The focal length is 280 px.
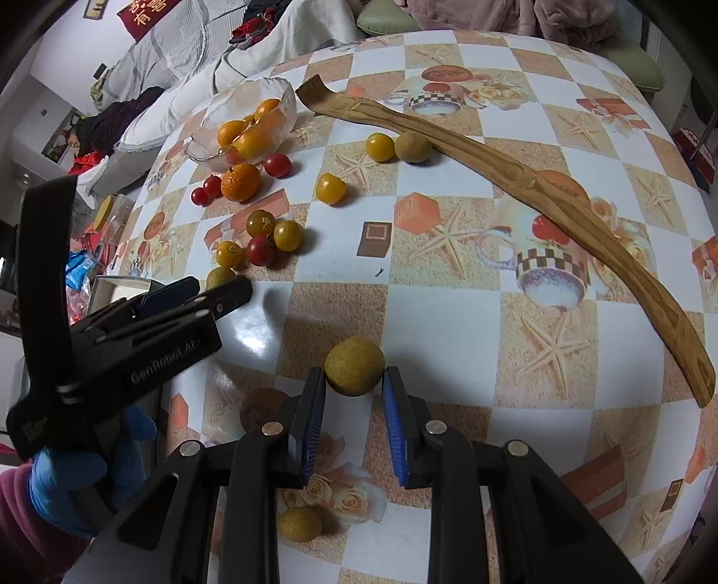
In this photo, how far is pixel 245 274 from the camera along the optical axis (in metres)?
0.20

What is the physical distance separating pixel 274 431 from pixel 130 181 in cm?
244.5

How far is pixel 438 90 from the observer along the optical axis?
0.629 feet

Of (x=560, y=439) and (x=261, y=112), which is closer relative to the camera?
(x=560, y=439)

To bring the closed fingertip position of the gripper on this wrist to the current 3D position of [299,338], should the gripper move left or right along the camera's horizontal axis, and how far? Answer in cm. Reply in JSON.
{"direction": "left", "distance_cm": 3.5}

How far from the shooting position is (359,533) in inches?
5.00

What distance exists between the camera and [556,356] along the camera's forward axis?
0.12 m

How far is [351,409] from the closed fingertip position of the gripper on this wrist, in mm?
31

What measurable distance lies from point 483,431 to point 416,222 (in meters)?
0.13

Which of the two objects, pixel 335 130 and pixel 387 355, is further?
pixel 335 130

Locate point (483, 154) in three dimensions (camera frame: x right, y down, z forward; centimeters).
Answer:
(9.0, -10.4, 15.3)

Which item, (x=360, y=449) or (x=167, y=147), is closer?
(x=360, y=449)

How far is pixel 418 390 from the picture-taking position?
14.1 centimetres

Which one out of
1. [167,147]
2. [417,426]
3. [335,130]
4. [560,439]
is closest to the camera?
[417,426]

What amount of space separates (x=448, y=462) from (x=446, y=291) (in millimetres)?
105

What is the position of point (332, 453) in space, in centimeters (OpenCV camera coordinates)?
(-1.2, 8.6, 14.7)

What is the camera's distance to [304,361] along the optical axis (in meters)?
0.17

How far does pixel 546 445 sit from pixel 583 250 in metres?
0.12

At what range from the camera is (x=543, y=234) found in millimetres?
136

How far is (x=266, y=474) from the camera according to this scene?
0.06 m

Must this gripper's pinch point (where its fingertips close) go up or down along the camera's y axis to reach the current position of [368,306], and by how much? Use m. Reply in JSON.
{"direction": "up", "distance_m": 0.037}

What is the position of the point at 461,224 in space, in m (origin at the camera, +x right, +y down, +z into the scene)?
(0.068, -0.051, 0.156)

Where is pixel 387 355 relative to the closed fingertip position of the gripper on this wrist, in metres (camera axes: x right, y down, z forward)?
(0.019, -0.009, 0.023)

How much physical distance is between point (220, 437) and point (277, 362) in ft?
0.26

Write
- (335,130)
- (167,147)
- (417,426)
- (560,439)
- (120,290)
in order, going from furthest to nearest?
(167,147), (120,290), (335,130), (560,439), (417,426)

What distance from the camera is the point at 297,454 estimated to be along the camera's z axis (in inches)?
2.76

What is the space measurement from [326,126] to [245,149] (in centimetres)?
7.9
